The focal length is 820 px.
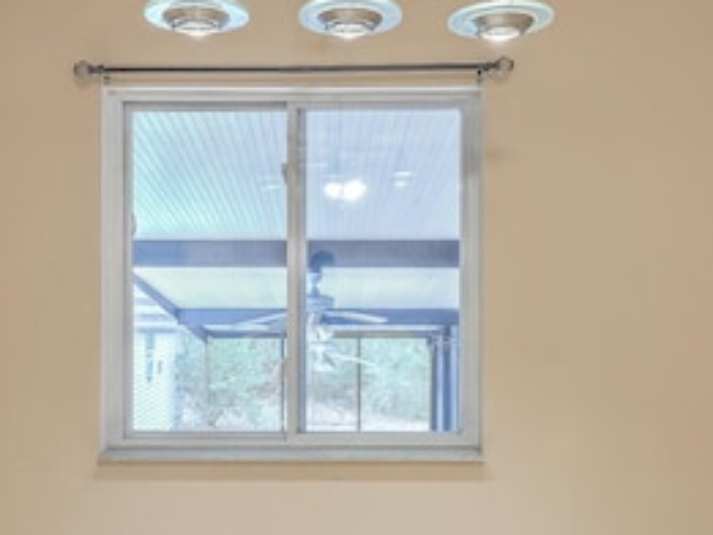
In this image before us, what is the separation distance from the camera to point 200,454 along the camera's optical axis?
2674 millimetres

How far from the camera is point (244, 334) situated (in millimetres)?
2790

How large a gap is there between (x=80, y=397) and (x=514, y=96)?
174 cm

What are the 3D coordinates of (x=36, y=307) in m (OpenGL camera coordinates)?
(-1.06, -0.13, -2.63)

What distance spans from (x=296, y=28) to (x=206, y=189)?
61cm

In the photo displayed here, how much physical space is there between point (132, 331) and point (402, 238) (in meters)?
0.98

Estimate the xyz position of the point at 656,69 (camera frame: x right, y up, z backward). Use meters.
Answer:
(0.98, 0.64, -2.81)

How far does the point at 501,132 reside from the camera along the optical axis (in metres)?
2.77

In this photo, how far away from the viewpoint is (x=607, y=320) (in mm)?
2753

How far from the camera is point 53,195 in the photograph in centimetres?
265

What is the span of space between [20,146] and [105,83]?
1.15 ft

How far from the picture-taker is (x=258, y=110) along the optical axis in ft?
9.28

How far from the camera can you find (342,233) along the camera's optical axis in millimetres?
2824

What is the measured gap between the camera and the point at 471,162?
2840mm

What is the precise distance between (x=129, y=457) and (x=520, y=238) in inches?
58.3

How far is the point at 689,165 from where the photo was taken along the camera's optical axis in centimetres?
279

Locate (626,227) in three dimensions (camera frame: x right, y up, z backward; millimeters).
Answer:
(880, 123, -2774)

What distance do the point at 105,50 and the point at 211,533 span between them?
1.64 m
